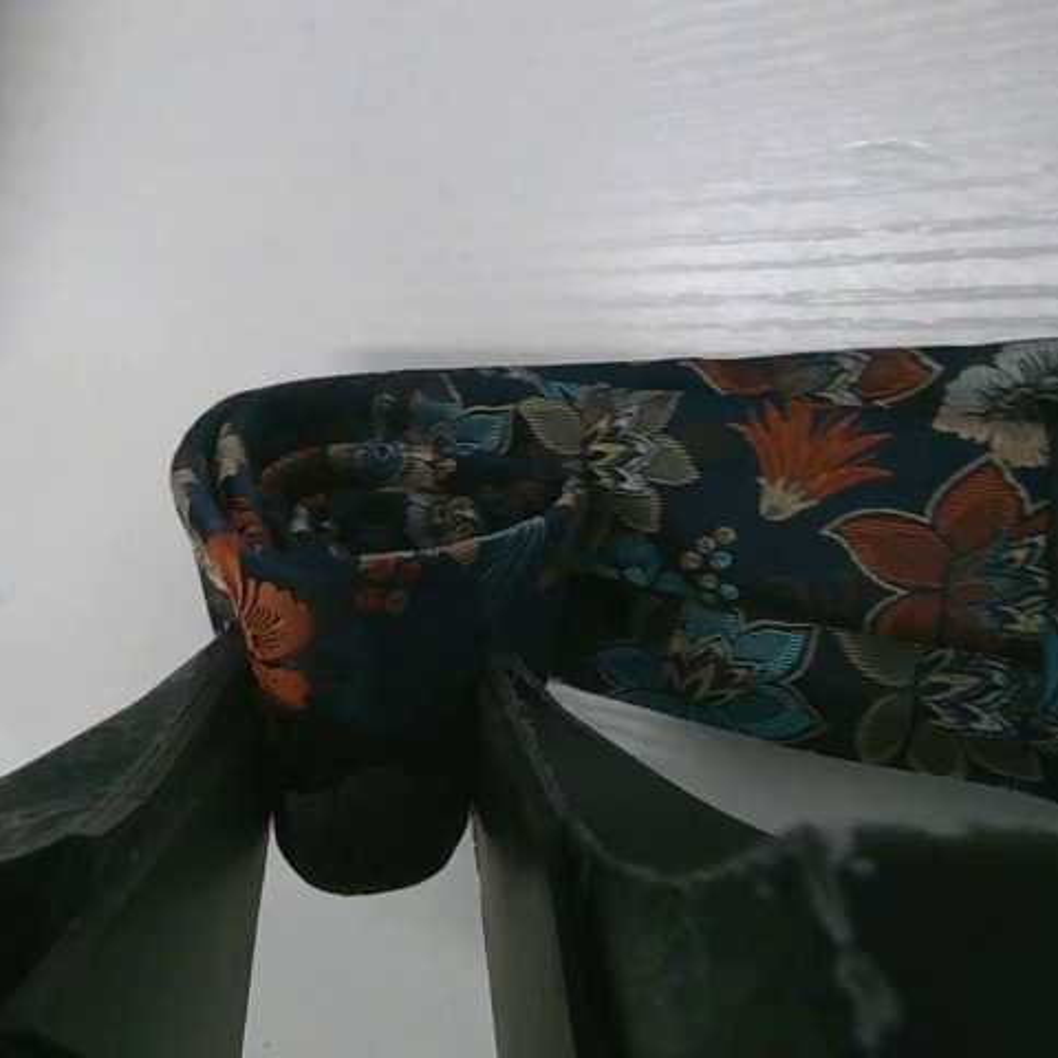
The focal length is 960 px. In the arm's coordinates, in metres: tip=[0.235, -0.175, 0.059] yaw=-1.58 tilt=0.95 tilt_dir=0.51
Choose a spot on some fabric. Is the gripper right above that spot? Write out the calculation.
Fabric: pixel (920, 560)
Going straight down, the gripper lands at: (516, 604)
Gap right in the image ~ 0.072 m
Gap up in the image ~ 0.016 m
Image right, in the arm's axes = (cos(yaw), sin(yaw)) = (cos(-1.58), sin(-1.58)) = (-0.009, -1.000)
Image up, in the arm's axes = (-sin(yaw), cos(yaw)) = (1.000, -0.009)
Move = gap right * image right + gap up * image up = 0.072 * (-0.009, -1.000) + 0.016 * (1.000, -0.009) = (0.015, -0.072) m
Goal = tip + move = (0.235, -0.175) + (0.015, -0.072) = (0.250, -0.247) m
Length of the move = sqrt(0.015**2 + (-0.072)**2) = 0.074 m
Lined up (within 0.02 m)? 0.074 >= 0.02, so no
